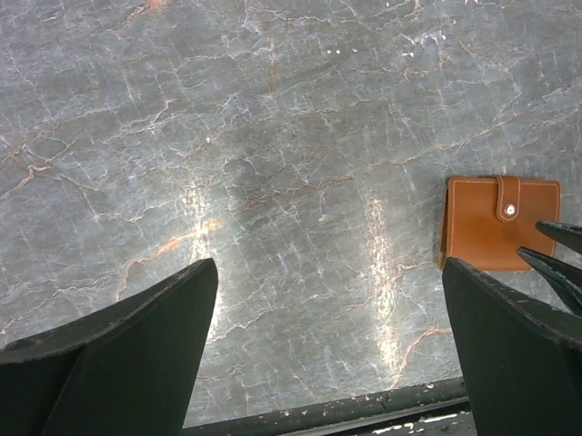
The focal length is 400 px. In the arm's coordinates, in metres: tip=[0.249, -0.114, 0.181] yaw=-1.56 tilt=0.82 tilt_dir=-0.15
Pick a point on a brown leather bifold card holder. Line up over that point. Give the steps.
Brown leather bifold card holder: at (496, 206)
Where the gripper would land: (295, 227)
Gap right in the picture ≈ 0.165 m
Gap up in the picture ≈ 0.016 m
Picture right, in the arm's axes = (cos(yaw), sin(yaw)) = (cos(-1.56), sin(-1.56)) = (0.011, -1.000)
Picture up, in the arm's axes = (-sin(yaw), cos(yaw)) = (1.000, 0.011)
Move = gap right × picture right + gap up × picture up = 0.165 × (0.011, -1.000) + 0.016 × (1.000, 0.011) = (0.018, -0.165) m
New position = tip + move = (0.249, -0.114) + (0.018, -0.165) = (0.267, -0.279) m
Length of the move = √(0.018² + (-0.165)²) = 0.166 m
Lined up before moving (within 0.02 m)? 0.166 ≥ 0.02, so no
